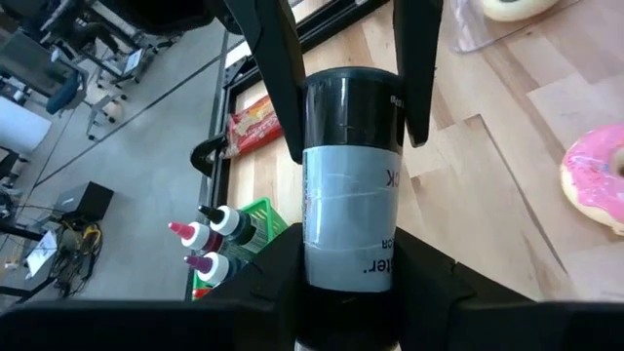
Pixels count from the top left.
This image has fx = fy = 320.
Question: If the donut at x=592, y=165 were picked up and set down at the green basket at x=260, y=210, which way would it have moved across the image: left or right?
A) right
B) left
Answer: B

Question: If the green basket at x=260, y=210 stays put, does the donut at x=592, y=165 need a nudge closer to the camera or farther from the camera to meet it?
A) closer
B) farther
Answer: B

